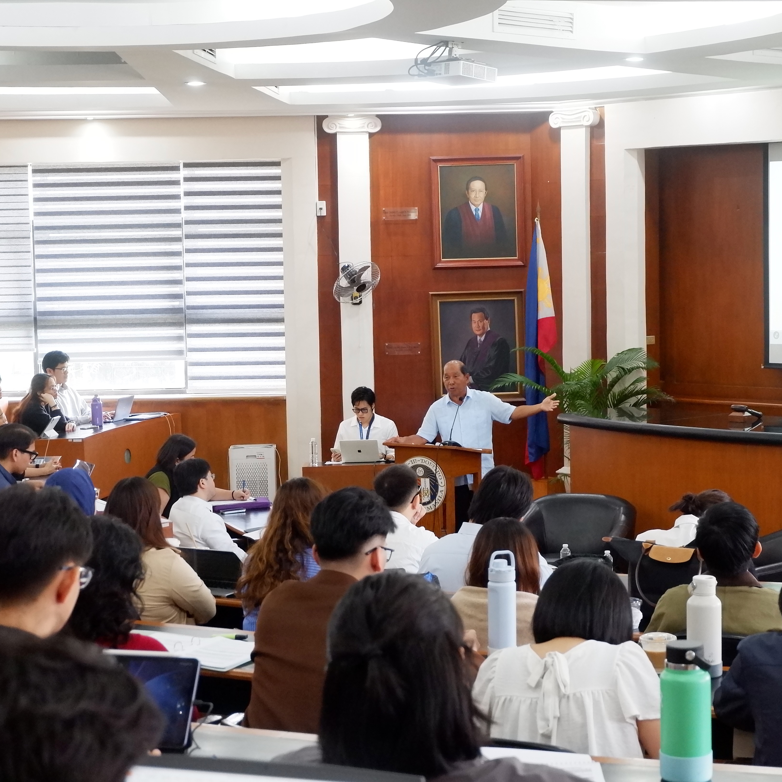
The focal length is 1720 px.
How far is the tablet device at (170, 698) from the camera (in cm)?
345.0
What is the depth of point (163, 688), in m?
3.443
